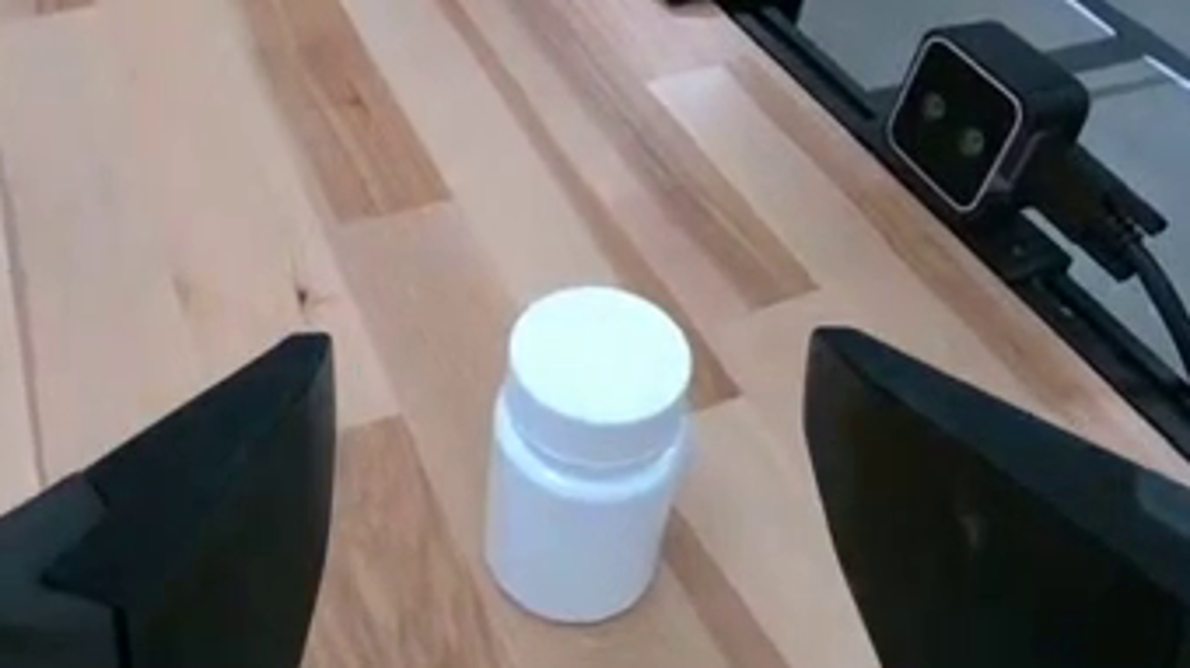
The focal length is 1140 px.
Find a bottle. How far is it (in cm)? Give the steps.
Location: (593, 403)
Edge pixels: (495, 447), (684, 462)
Span in the image = √((684 − 495)² + (462 − 447)²) = 190 px
Real span ≈ 3.7 cm
Depth = focal length × real span ÷ span in the image = 1140 × 3.7 ÷ 190 = 22.2 cm
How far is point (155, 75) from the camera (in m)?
0.41
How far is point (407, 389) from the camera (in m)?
0.30
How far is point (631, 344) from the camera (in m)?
0.22
